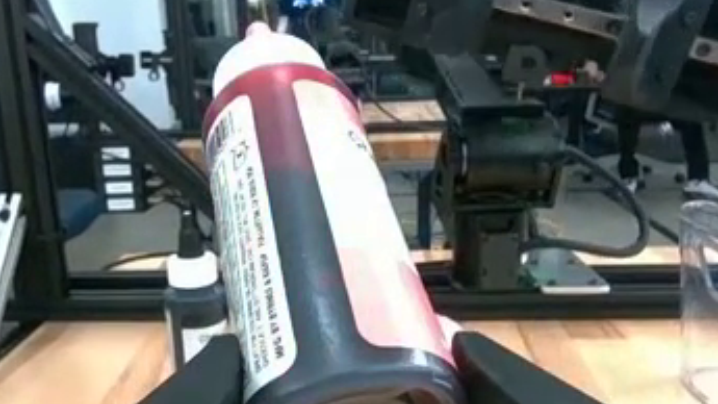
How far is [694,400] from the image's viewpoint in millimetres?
398

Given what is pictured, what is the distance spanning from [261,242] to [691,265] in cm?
35.6

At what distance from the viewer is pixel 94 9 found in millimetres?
3466

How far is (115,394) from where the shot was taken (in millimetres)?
406

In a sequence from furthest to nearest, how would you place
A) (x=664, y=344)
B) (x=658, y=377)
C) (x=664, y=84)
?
(x=664, y=344)
(x=658, y=377)
(x=664, y=84)

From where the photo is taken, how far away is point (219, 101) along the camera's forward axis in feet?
0.450

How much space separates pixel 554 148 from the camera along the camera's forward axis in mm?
489

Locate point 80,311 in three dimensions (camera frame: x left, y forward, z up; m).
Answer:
(0.227, 0.526, -0.088)

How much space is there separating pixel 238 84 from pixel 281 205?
0.039m

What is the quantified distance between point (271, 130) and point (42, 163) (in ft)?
1.460

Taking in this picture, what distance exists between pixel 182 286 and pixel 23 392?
0.485 ft

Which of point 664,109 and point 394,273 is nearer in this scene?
point 394,273

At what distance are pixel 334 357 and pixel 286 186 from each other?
0.034m

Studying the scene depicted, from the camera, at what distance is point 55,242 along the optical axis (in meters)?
0.517

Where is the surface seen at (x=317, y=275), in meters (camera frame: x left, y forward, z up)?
(0.006, 0.095, -0.010)

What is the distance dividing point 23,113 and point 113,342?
0.602 feet

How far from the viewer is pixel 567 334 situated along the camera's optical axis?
0.491 meters

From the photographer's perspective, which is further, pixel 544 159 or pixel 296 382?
pixel 544 159

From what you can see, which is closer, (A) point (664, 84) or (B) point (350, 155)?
(B) point (350, 155)

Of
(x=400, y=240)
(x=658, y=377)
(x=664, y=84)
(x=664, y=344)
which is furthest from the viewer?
(x=664, y=344)

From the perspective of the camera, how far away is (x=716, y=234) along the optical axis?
0.377 m

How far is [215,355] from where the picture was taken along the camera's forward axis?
0.093 m

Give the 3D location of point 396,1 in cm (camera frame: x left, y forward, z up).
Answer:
(-1.7, 34.0, 9.7)
